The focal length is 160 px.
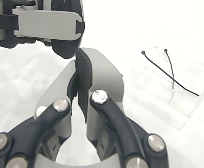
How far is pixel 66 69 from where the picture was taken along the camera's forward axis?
0.339ft

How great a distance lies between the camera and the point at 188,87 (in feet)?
0.84

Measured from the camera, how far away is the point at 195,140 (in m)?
0.22

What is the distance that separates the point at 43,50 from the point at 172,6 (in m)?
0.31

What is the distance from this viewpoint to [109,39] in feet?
1.10

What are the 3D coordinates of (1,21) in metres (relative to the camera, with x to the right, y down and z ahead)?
(-0.082, -0.048, 0.116)

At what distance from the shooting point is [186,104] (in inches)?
9.63

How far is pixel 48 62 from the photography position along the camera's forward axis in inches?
13.12

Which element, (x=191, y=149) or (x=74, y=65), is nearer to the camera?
(x=74, y=65)

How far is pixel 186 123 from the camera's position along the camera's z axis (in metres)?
0.23

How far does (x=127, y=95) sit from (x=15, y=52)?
11.21 inches

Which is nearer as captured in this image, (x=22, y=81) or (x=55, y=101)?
(x=55, y=101)

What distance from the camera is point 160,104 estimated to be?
25.1 centimetres

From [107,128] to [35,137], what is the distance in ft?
0.10

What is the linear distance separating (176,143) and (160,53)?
5.57 inches

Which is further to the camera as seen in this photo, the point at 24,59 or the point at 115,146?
the point at 24,59

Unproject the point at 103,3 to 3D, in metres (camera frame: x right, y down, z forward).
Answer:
(0.003, -0.204, 0.398)
